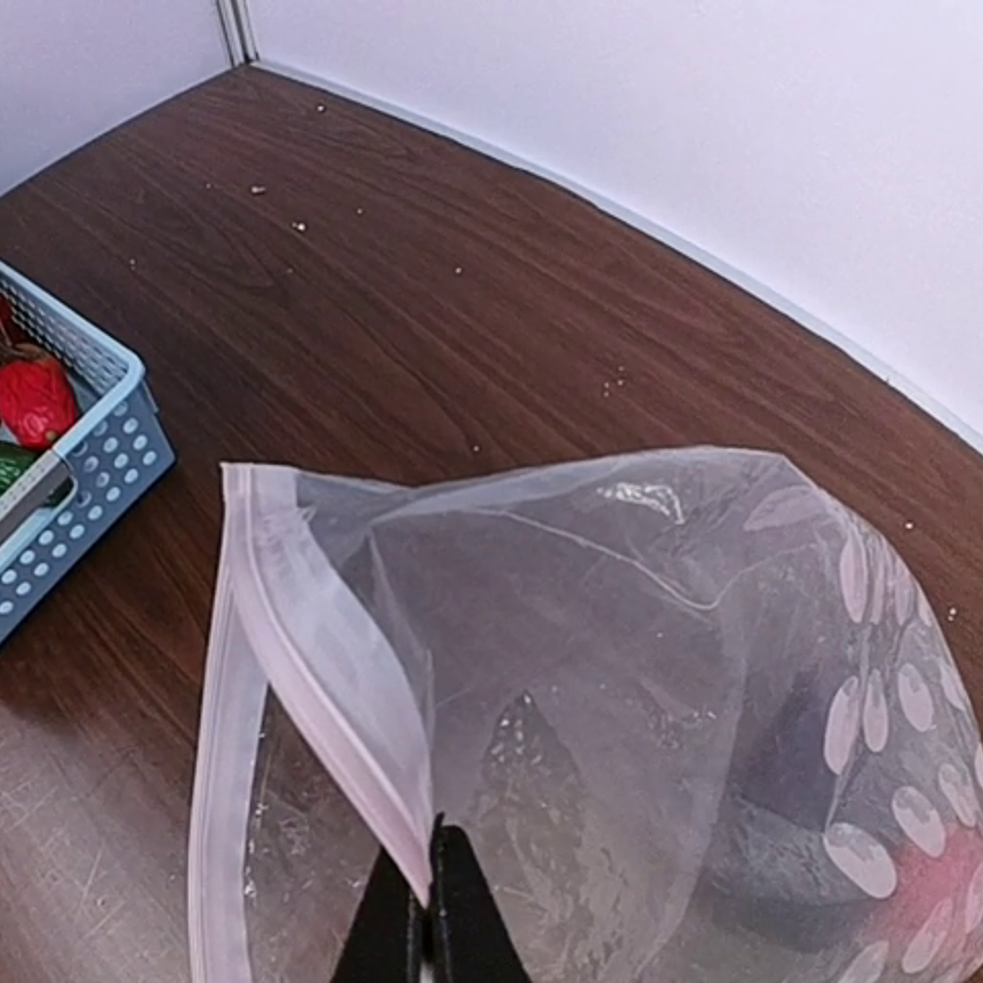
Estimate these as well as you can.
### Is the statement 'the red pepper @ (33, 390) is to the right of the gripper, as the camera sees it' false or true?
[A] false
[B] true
A

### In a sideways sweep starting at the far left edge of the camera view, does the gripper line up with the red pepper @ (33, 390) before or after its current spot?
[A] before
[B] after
A

